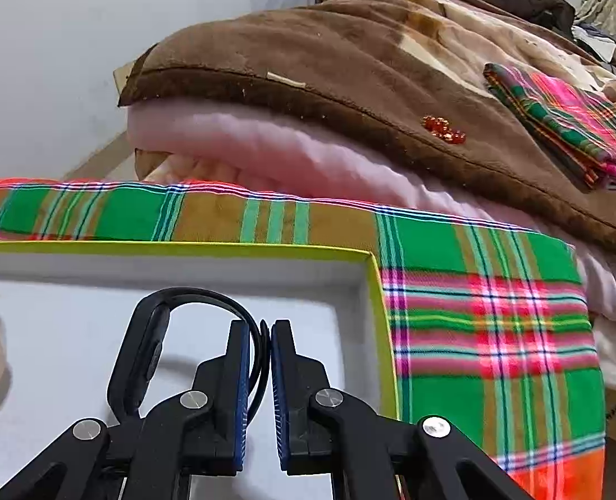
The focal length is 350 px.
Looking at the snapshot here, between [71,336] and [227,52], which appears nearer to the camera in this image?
[71,336]

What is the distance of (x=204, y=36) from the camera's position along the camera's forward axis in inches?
13.65

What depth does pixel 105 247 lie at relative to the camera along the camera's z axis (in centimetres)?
16.0

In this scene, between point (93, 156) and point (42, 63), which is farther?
point (93, 156)

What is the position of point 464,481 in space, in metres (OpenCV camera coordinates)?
(0.036, 0.049, 0.057)

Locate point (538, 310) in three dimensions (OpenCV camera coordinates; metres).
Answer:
(0.151, 0.038, 0.185)

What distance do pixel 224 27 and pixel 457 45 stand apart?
1.471 feet

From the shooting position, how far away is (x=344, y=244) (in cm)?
20.5

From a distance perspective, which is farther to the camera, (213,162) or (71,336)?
(213,162)

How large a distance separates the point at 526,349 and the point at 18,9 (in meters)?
1.067

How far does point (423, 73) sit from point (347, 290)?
37.7 centimetres

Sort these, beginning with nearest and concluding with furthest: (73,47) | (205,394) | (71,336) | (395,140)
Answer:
(205,394) < (71,336) < (395,140) < (73,47)

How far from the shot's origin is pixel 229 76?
30.7 cm

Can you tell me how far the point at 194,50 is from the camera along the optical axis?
1.090ft

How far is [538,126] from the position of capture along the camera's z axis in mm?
397

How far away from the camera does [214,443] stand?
0.066 m

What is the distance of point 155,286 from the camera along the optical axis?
0.178 metres

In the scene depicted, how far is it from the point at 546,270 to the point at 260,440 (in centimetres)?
21.4

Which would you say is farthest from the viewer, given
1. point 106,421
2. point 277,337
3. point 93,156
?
point 93,156

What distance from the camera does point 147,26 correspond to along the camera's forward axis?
862 millimetres

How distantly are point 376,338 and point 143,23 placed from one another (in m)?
1.168

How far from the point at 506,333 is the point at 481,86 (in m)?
0.475

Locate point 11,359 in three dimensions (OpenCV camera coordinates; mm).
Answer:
(-171, 67, 140)
